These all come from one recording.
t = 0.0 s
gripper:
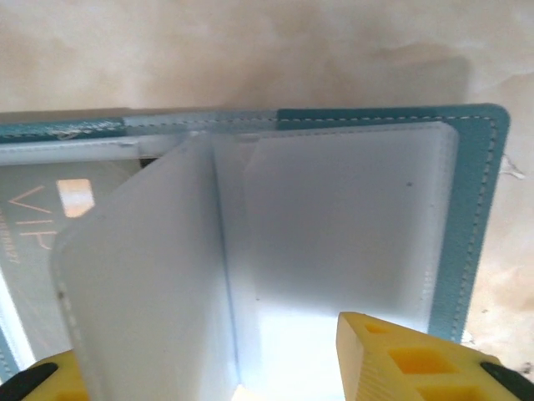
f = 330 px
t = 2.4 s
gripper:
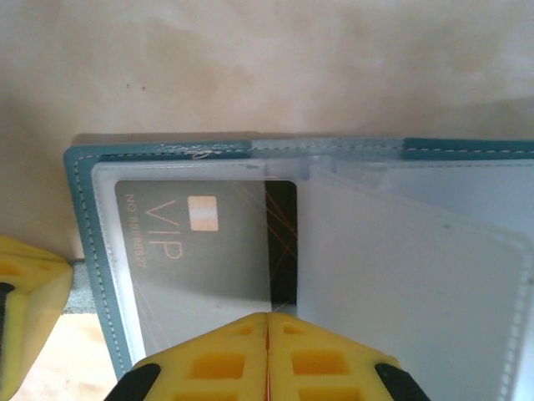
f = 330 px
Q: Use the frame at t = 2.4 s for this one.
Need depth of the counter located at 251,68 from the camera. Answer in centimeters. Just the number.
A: 9.0
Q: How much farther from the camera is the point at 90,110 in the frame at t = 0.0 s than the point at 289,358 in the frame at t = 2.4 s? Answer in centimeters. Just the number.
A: 2.4
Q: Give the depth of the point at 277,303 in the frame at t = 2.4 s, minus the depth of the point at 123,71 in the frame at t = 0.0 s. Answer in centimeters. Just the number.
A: 2.1
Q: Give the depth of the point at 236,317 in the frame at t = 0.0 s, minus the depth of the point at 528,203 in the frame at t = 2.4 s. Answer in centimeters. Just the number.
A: 2.5
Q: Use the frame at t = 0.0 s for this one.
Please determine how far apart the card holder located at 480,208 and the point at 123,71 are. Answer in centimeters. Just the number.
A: 11.2
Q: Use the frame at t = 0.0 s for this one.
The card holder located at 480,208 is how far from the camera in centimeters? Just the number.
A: 10.1
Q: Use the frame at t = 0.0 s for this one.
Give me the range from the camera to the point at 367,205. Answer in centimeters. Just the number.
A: 10.0
